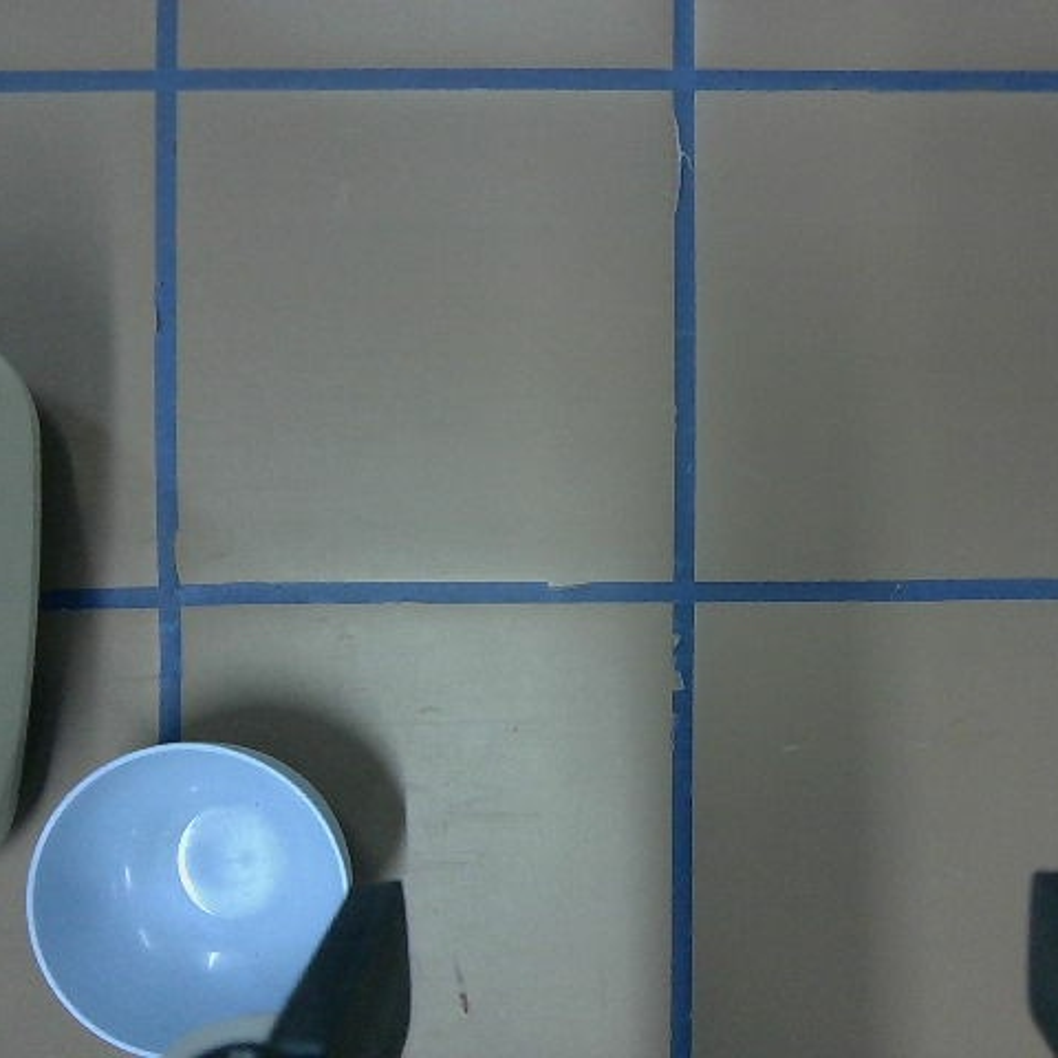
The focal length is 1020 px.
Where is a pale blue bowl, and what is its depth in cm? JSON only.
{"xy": [188, 871], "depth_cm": 47.5}
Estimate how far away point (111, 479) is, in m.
0.476
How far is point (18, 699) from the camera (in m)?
0.454
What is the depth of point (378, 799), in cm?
48.1
